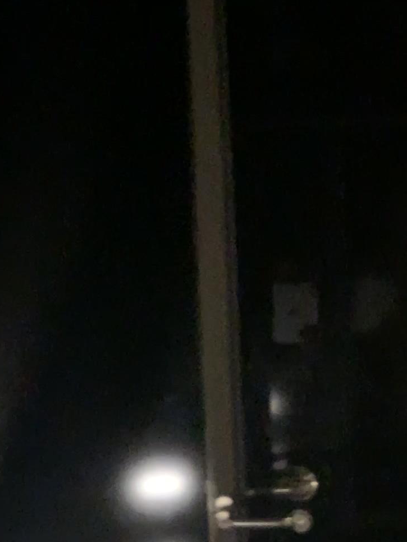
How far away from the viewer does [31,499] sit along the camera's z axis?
212 centimetres

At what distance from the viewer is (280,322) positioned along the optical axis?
1.90m

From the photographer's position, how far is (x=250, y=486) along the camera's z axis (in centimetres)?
191

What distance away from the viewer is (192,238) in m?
1.97

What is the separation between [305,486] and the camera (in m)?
1.91

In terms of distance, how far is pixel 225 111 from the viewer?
5.92ft

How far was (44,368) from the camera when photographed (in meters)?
2.11
